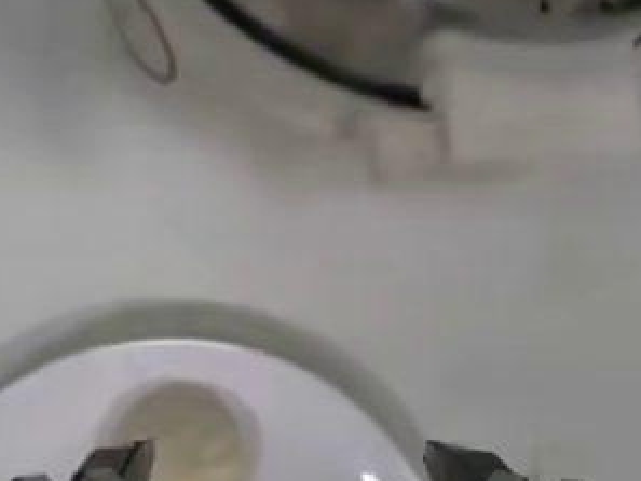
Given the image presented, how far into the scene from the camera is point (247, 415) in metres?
0.379

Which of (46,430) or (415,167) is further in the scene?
(415,167)

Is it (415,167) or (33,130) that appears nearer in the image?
(33,130)

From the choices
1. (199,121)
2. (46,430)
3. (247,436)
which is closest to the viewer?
(46,430)

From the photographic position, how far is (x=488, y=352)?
0.442 meters

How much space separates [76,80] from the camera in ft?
1.335

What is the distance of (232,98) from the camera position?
431mm

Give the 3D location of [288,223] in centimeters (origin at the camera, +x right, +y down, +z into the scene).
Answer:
(-2.0, -1.0, 42.3)

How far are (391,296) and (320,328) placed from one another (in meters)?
0.050

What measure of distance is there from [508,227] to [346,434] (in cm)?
17.3

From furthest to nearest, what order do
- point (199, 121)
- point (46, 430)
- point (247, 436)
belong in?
point (199, 121) → point (247, 436) → point (46, 430)

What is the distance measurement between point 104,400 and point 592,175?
347mm

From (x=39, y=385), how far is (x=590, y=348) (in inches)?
13.18

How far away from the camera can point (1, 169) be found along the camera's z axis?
383mm

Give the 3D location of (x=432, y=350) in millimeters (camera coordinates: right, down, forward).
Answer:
(67, 67, 431)

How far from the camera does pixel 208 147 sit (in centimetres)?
42.0

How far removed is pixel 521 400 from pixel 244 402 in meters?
0.176

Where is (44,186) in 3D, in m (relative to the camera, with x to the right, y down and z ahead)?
(-0.156, -0.030, 0.388)

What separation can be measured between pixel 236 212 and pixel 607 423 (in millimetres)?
268

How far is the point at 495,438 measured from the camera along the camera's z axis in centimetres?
43.0

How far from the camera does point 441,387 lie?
0.427 m

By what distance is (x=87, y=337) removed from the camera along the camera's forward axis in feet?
1.233

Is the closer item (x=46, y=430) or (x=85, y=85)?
(x=46, y=430)
